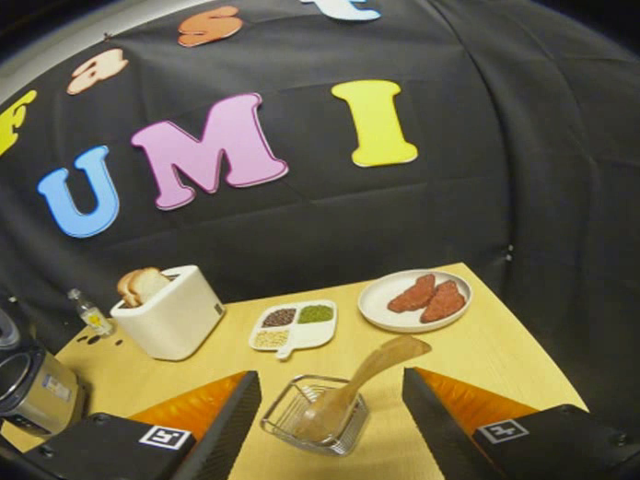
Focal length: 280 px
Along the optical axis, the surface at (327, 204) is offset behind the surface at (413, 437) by 44.0 cm.
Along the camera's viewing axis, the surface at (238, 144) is 58.5 cm out.
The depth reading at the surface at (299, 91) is 53.2 cm.
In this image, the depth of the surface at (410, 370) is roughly 12.6 cm.
